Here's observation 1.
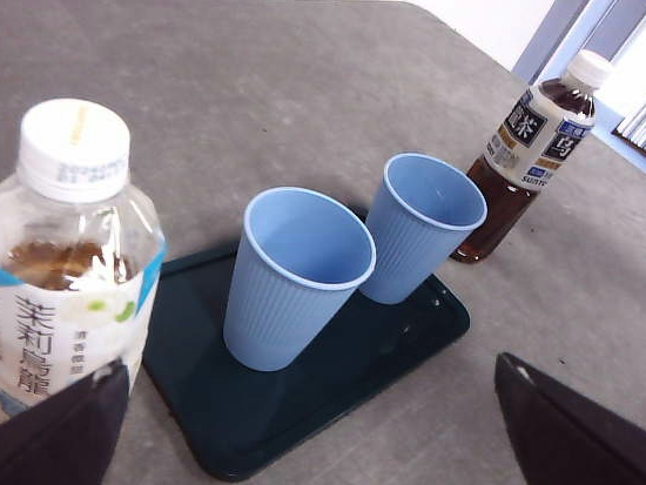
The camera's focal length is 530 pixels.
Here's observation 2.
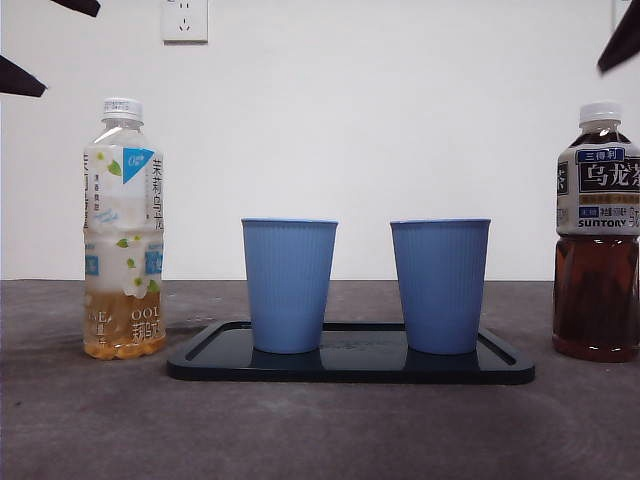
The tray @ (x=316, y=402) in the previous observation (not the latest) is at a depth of 0.36 m.
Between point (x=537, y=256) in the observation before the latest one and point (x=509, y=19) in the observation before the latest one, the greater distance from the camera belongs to point (x=509, y=19) in the observation before the latest one.
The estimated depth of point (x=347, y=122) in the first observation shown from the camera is 0.64 m.
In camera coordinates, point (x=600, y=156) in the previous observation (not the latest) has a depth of 0.83 m.
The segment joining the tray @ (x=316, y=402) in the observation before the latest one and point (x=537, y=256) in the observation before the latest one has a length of 0.33 m.
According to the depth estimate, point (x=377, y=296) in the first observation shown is 0.44 m from the camera.
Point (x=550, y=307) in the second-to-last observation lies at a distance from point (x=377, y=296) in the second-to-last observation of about 0.20 m.
